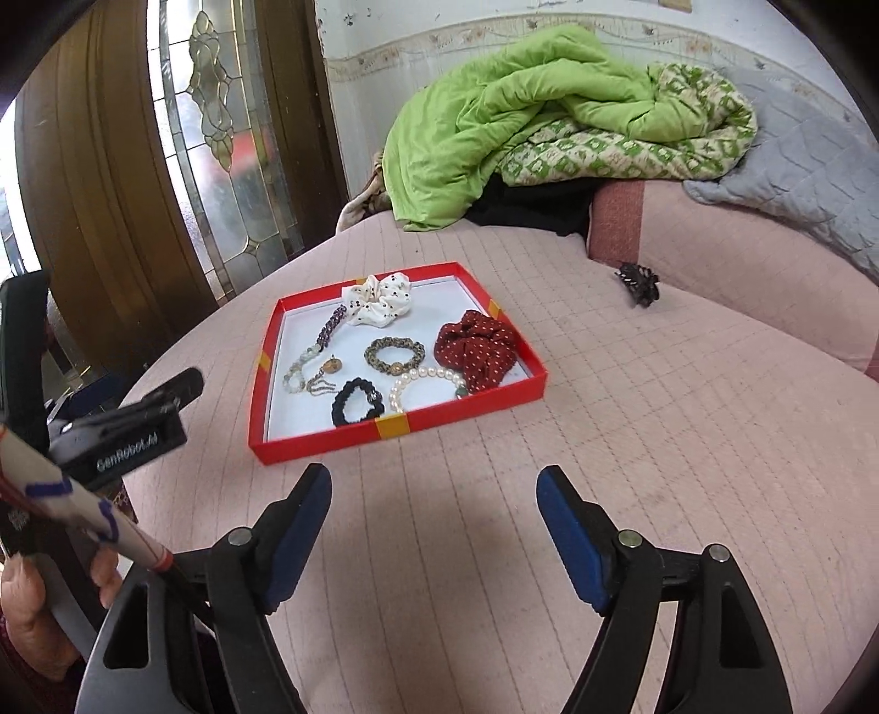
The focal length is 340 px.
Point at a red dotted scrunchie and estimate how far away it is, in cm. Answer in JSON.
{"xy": [476, 349], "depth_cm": 29.9}
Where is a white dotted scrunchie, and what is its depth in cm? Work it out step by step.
Location: (379, 302)
Edges: (343, 305), (411, 297)
Size in the image = √((411 - 343)² + (305 - 297)²) = 68 px
True size ≈ 8.2 cm
Depth = focal length × true size / size in the image = 340 × 8.2 / 68 = 41.0 cm
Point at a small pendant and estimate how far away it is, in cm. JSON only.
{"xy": [333, 366], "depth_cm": 33.6}
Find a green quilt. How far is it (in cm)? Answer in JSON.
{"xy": [550, 121], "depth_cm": 50.9}
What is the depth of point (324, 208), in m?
1.018
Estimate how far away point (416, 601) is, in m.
0.179
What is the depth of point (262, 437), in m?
0.277
